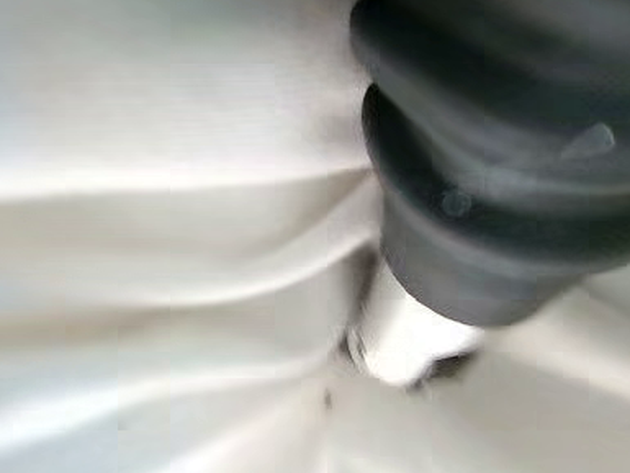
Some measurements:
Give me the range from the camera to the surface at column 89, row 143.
Roughly 0.064m

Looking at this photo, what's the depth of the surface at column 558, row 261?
Roughly 0.064m

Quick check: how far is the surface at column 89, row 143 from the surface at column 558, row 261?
Roughly 0.059m

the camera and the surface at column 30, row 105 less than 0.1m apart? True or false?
True

